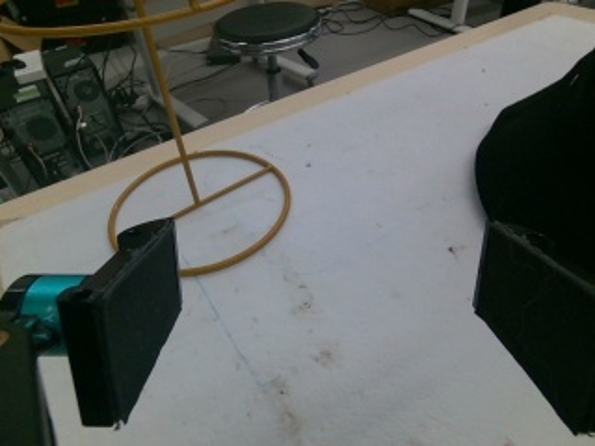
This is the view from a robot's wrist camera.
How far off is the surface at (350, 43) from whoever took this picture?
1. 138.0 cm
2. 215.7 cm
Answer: 2
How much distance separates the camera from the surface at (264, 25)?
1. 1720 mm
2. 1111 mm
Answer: 2
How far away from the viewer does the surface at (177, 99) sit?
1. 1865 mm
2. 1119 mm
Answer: 1
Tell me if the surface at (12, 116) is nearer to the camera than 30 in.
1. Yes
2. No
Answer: 2
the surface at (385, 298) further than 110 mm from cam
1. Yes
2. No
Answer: 1
